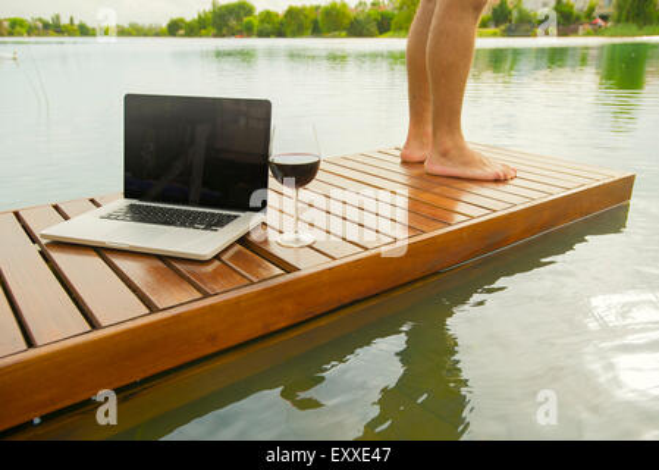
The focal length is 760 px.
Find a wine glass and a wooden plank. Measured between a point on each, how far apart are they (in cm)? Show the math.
Wine glass: at (295, 169), depth ≈ 138.3 cm
Wooden plank: at (507, 184), depth ≈ 198.8 cm
Gap across the image ≈ 52.5 cm
Depth gap = 198.8 - 138.3 = 60.5 cm
Distance = sqrt(gap across the image^2 + depth gap^2) = sqrt(52.5^2 + 60.5^2) = 80.1 cm
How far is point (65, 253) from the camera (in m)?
1.458
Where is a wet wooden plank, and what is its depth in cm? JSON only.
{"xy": [407, 190], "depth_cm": 192.3}
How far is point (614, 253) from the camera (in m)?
1.827
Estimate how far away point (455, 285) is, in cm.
168.5
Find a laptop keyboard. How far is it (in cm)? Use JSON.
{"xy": [170, 216], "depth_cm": 154.2}
